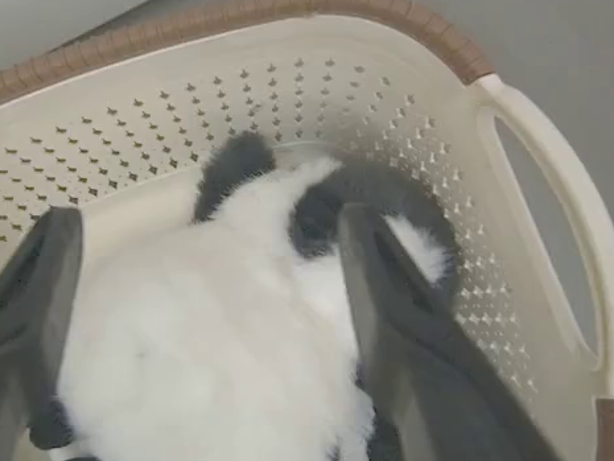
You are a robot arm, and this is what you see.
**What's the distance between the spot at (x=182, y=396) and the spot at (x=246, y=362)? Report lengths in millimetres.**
About 28 mm.

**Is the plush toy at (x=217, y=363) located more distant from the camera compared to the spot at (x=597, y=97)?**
No.

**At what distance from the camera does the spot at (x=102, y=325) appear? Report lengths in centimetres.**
About 25.6 cm.

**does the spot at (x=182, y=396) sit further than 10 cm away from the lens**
Yes.

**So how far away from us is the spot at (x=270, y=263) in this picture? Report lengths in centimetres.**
About 27.9 cm.

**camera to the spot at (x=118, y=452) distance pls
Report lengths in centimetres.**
About 24.6 cm.

